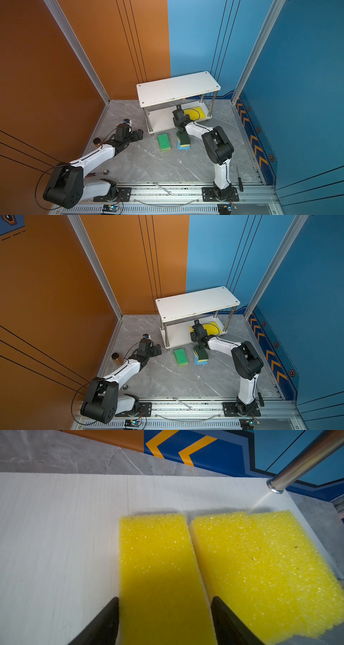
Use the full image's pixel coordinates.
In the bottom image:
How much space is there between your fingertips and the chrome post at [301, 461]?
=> 25.1 cm.
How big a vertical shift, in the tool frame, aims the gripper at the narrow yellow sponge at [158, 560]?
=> Up by 2.1 cm.
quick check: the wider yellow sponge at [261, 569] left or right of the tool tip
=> Right.
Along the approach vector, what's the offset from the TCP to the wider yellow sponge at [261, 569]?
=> 2.8 cm.
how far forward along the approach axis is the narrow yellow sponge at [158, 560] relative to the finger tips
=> 2.3 cm.
